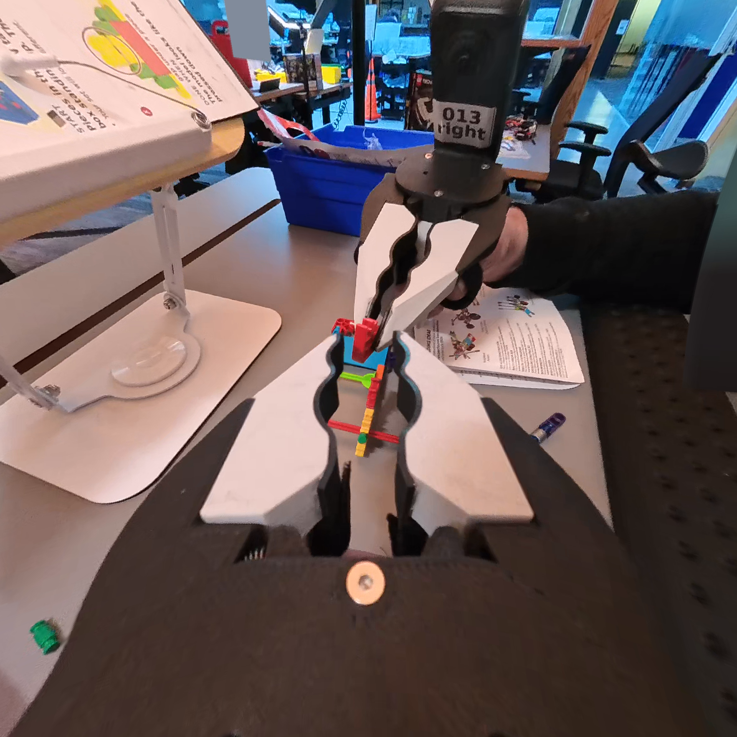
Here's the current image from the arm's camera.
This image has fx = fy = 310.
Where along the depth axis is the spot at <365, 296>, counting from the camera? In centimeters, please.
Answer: Roughly 17.4 centimeters from the viewpoint.
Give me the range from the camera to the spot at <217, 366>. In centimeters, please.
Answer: About 29.4 centimeters.
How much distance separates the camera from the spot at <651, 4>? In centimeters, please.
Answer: I'd say 419.4 centimeters.
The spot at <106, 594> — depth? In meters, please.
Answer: It's 0.051 meters away.
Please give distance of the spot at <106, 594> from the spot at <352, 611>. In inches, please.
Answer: 1.6 inches or so.
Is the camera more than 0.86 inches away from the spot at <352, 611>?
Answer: yes
